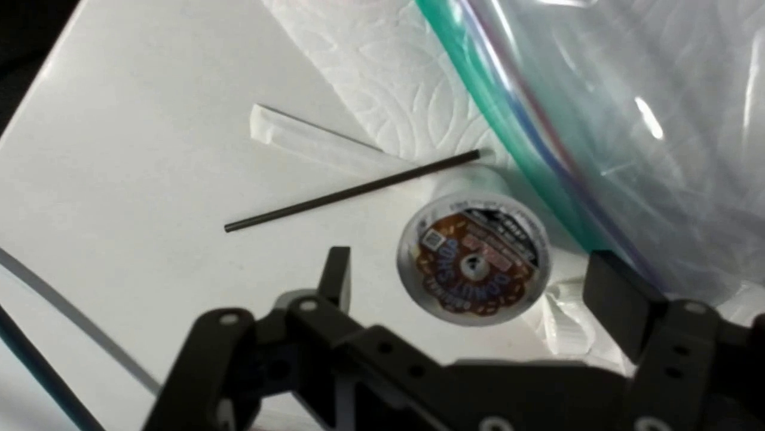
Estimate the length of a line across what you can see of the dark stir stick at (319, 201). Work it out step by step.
Real size: about 12.3 cm
Edge pixels: (224, 230), (489, 150)
Size in pixels = sqrt((489 - 224)^2 + (230 - 150)^2) = 277 px
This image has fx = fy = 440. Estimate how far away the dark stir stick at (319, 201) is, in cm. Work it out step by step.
Depth = focal length * real size / size in pixels = 440 * 12.3 / 277 = 19.5 cm
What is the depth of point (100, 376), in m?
0.266
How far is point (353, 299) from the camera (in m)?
0.215
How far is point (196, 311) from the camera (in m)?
0.232
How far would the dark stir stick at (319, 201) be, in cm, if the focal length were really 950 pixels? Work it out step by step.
Depth = focal length * real size / size in pixels = 950 * 12.3 / 277 = 42.2 cm
